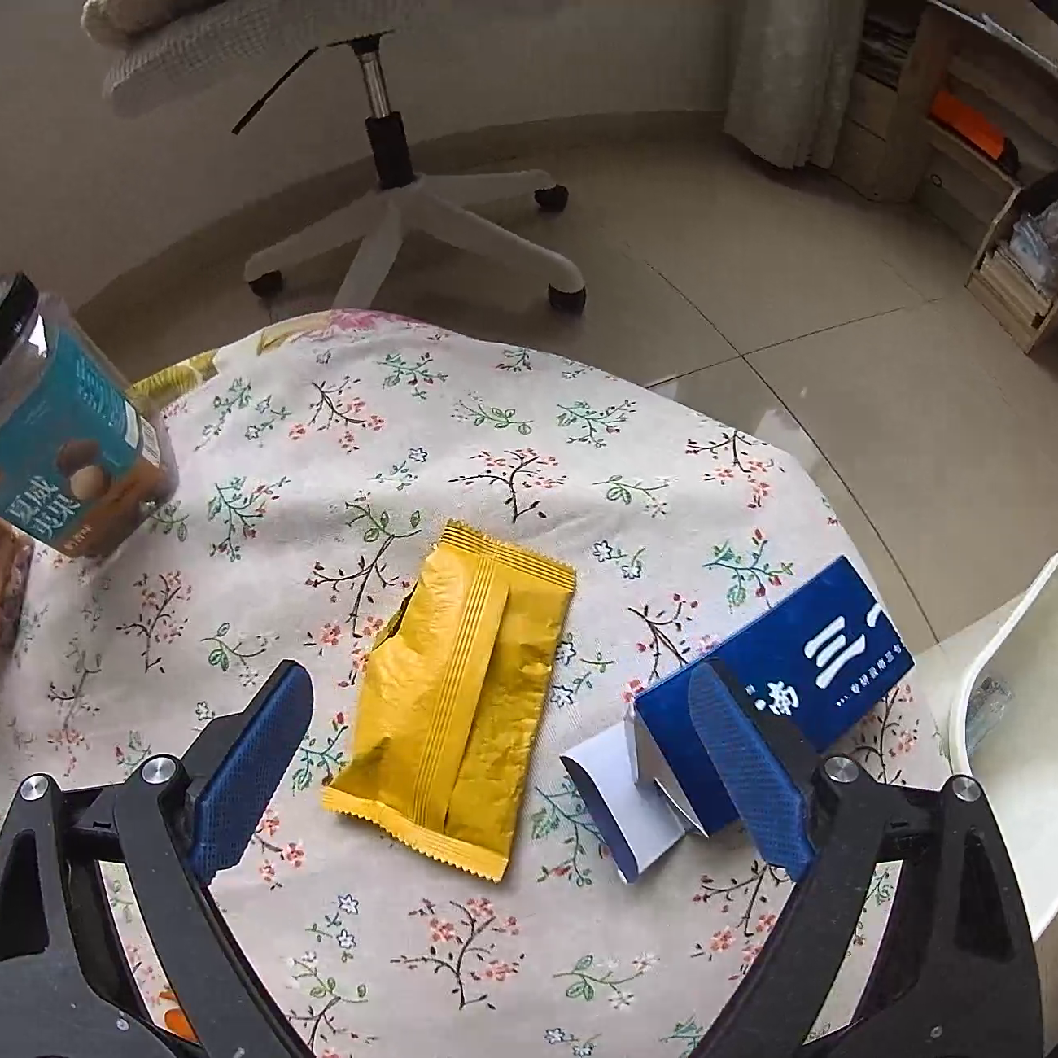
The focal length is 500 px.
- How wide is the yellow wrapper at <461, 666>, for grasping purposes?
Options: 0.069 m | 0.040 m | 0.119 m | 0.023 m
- 0.069 m
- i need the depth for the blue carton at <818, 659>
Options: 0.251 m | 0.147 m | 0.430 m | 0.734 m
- 0.147 m
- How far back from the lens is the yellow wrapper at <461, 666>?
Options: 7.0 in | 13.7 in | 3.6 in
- 7.0 in
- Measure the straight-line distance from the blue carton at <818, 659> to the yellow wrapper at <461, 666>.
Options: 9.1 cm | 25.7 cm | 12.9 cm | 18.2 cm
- 12.9 cm
